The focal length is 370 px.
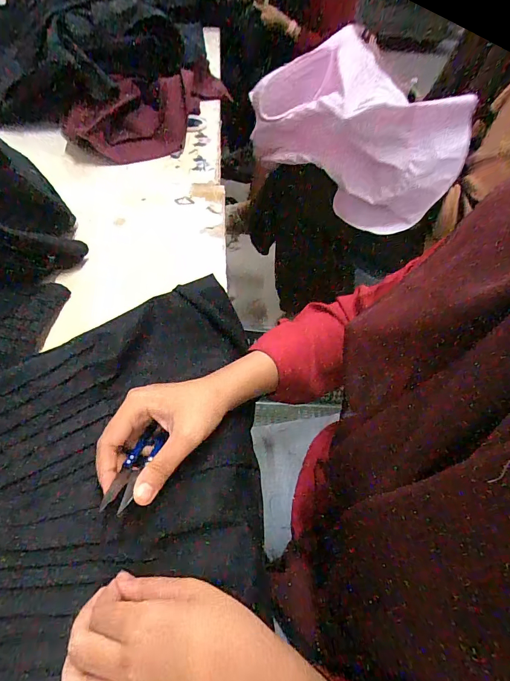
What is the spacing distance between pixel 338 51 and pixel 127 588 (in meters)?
0.84

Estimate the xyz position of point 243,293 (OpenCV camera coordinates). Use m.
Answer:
(-0.045, -0.189, 1.501)

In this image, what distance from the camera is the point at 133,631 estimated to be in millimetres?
200

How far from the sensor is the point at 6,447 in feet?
0.98

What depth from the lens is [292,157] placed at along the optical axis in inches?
32.15

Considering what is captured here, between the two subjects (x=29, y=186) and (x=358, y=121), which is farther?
(x=358, y=121)

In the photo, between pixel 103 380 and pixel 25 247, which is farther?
pixel 25 247

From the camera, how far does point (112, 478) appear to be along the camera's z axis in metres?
0.28

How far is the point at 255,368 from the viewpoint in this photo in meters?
0.35

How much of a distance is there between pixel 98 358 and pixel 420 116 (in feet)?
1.98

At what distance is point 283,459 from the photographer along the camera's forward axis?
0.51 m

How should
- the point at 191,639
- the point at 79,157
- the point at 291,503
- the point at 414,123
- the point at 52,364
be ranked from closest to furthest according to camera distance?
the point at 191,639 → the point at 52,364 → the point at 291,503 → the point at 414,123 → the point at 79,157

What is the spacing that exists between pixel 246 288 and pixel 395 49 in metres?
0.89

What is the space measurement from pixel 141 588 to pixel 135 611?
42mm

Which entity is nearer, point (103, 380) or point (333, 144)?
point (103, 380)

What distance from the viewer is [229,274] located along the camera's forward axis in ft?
4.87

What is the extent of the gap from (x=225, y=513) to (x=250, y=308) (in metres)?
1.15

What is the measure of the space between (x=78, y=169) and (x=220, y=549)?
639mm

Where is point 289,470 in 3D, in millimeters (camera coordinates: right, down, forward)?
(46, 173, 498)

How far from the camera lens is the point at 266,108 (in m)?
0.91

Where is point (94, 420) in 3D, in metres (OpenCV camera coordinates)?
(-0.141, 0.070, 0.328)

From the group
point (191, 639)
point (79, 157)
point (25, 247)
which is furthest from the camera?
point (79, 157)

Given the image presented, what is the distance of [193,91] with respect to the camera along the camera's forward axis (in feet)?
2.75
